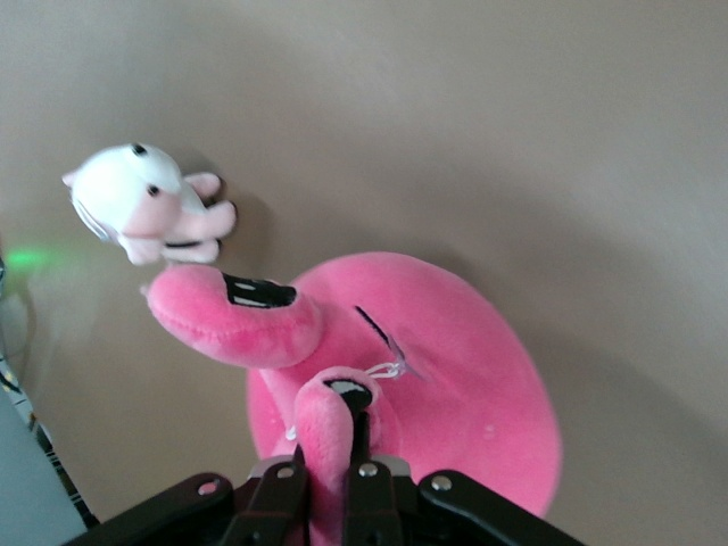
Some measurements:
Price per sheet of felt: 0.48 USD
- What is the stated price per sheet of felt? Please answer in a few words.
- 0.48 USD per sheet
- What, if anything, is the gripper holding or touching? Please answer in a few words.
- A pink plush toy
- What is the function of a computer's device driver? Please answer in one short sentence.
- A device driver enables the operating system to communicate with a hardware device.
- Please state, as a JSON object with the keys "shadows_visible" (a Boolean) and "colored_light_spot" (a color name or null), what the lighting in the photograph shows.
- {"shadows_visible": true, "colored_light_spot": "green"}
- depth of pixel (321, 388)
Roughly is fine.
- Around 14 cm.
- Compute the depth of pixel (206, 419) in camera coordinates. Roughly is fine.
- Around 62 cm.
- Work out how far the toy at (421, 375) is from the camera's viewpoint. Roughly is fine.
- Around 17 cm.
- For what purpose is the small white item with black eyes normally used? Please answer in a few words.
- Play, cuddling or decoration
